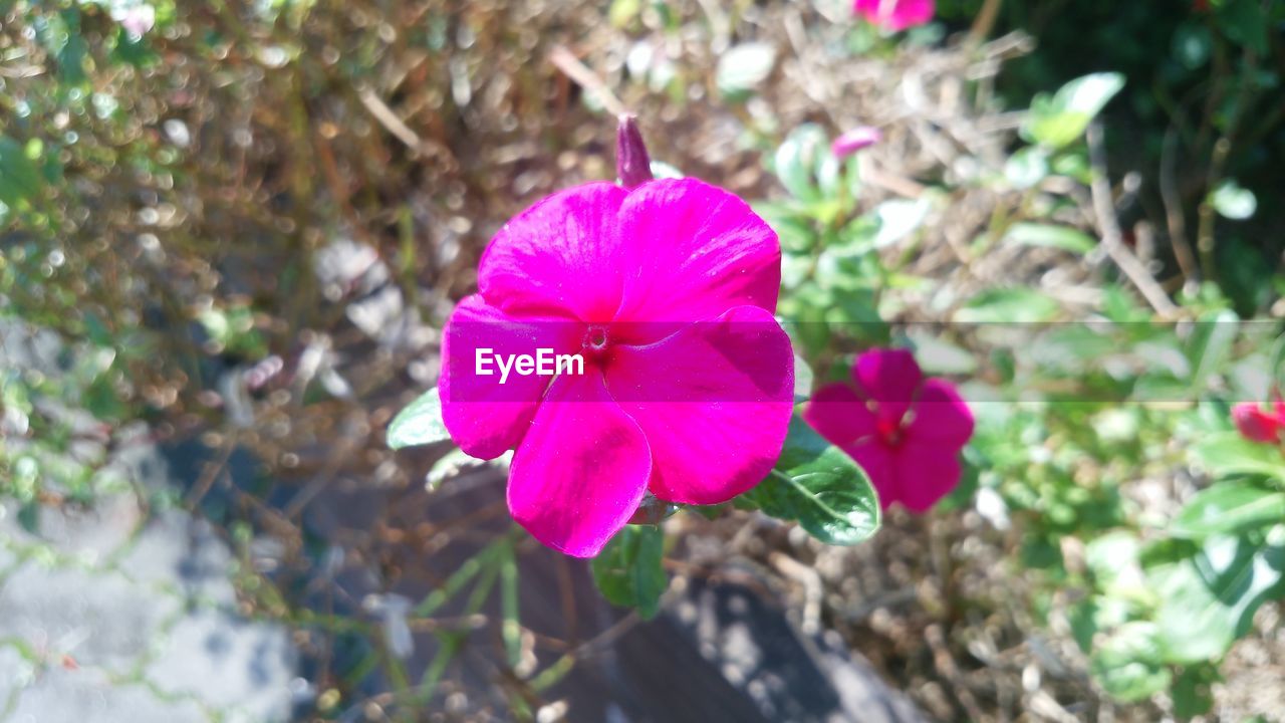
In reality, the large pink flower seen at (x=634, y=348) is four centimetres wide.
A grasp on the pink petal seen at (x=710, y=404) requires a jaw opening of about two centimetres.
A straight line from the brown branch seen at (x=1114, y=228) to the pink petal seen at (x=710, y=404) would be twenty centimetres long.
